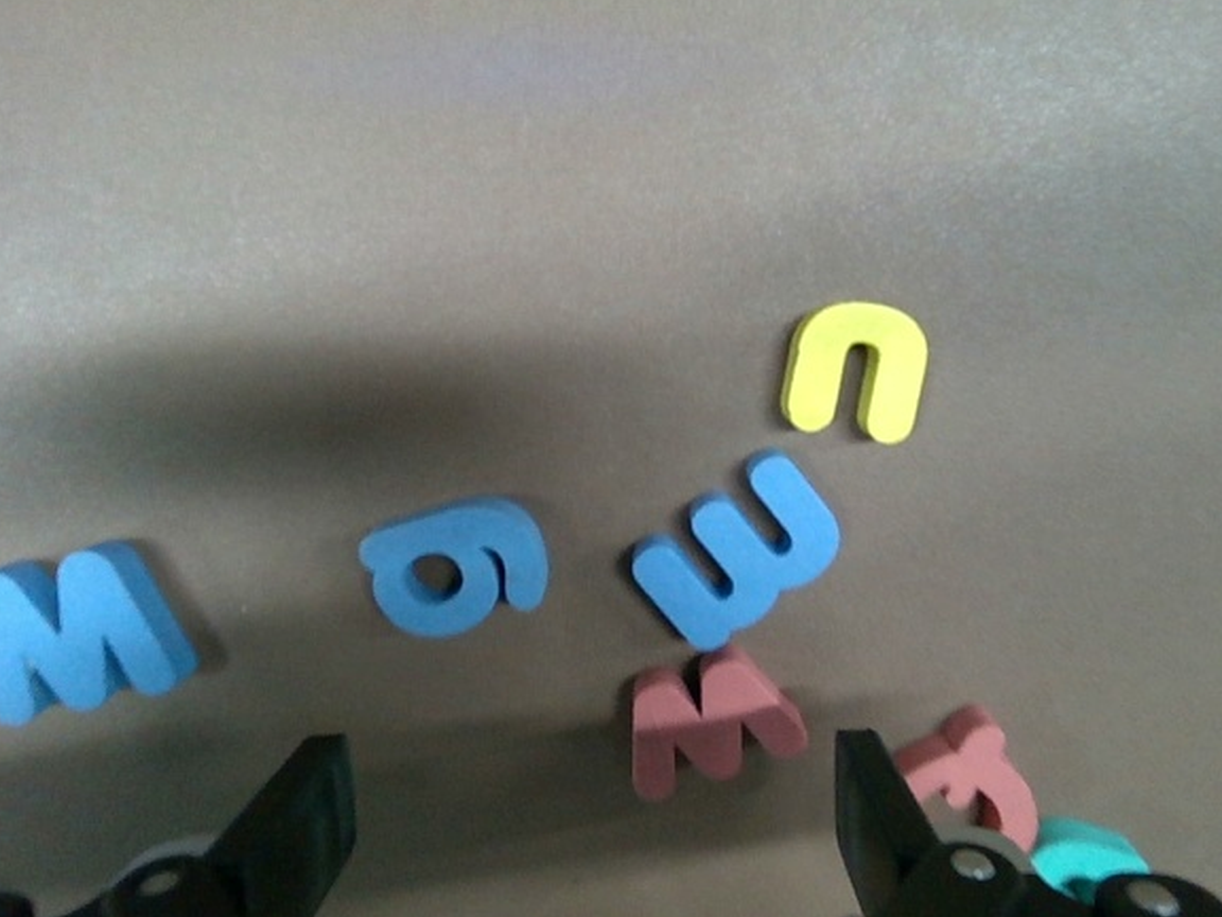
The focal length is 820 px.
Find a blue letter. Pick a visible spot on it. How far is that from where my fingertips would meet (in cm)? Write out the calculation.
Where the fingertips would meet: at (596, 743), depth ≈ 16.4 cm
Blue letter: at (85, 633), depth ≈ 15.7 cm
Forward = object depth - fingertip depth = 15.7 - 16.4 = -0.7 cm
Right of the fingertips ≈ -9.8 cm
Down from the fingertips ≈ -2.3 cm
Straight-line distance = √(forward² + right² + down²) = √((-0.7)² + (-9.8)² + (-2.3)²) = 10.1 cm
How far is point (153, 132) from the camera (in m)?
0.147
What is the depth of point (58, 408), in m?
0.158
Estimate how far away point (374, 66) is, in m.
0.144
